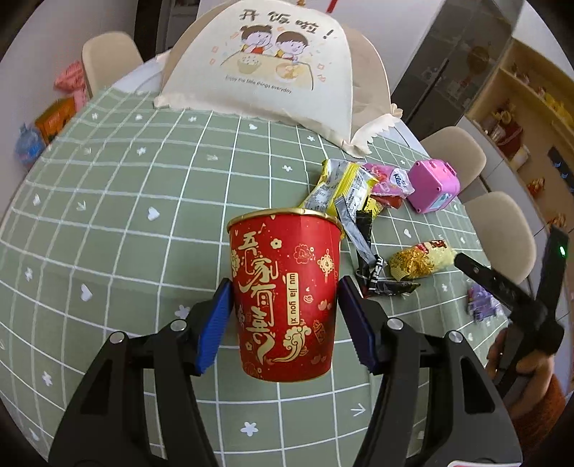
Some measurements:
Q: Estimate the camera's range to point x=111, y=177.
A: Approximately 19.7 cm
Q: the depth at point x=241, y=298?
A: Approximately 10.2 cm
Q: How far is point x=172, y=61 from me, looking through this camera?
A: Approximately 38.3 cm
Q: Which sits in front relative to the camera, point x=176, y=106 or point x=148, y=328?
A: Point x=148, y=328
